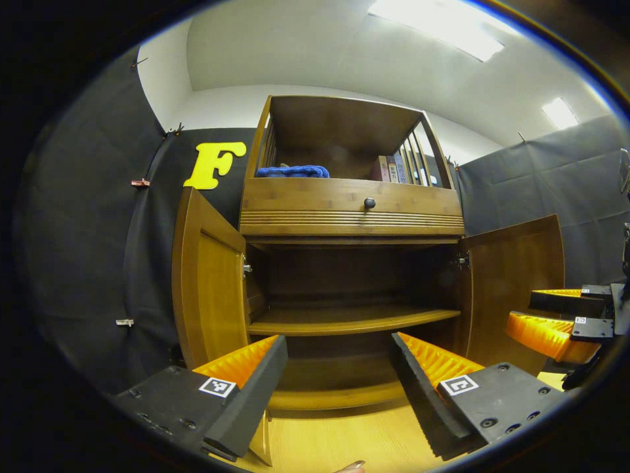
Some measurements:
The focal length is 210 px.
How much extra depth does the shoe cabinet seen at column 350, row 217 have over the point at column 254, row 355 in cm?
34.6 centimetres
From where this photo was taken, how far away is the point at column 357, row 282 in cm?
76.6 centimetres
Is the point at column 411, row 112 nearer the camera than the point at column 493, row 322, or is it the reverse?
the point at column 493, row 322
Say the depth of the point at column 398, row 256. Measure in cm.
80.3 centimetres
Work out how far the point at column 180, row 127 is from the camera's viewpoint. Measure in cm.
92.8 centimetres
